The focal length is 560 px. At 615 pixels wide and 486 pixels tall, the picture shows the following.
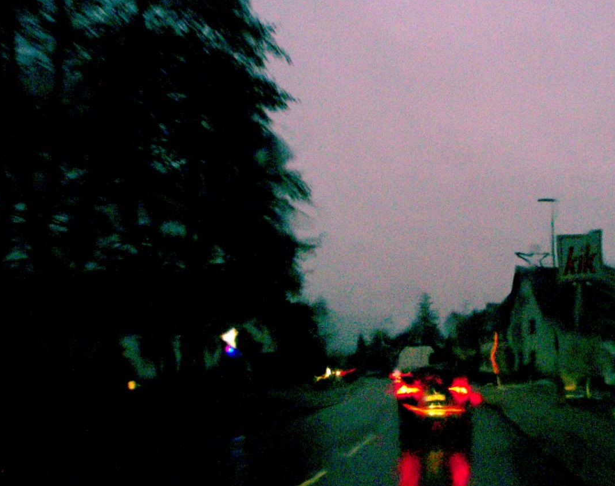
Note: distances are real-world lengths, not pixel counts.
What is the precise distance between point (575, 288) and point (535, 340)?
97.4 feet

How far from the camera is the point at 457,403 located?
39.5 ft

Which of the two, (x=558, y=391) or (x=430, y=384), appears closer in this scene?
(x=430, y=384)

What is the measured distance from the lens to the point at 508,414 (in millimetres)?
15981

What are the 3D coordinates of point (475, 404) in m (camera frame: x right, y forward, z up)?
(3.77, 11.92, -3.53)

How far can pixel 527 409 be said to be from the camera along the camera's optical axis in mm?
17448

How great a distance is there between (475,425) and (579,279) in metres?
11.0

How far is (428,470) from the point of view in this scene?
11869 mm

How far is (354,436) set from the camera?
11.8 m

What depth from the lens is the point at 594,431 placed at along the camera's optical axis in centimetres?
1015

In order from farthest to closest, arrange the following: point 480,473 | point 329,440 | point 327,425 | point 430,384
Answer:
point 327,425 > point 430,384 > point 329,440 > point 480,473

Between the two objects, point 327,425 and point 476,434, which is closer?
point 476,434

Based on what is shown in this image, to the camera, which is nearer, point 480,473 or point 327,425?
point 480,473

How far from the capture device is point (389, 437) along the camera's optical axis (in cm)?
1191

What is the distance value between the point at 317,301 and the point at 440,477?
43.0 feet

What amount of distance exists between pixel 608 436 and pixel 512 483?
4.41 metres

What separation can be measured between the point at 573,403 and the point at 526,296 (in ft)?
110

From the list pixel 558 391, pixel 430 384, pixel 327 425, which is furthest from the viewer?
pixel 558 391

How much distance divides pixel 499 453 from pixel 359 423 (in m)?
6.30

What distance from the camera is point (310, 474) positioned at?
753cm

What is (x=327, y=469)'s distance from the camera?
8.05 m

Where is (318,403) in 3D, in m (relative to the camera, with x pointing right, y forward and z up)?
(0.39, 26.01, -7.33)

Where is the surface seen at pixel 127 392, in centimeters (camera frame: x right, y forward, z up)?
(-760, 2548, -642)
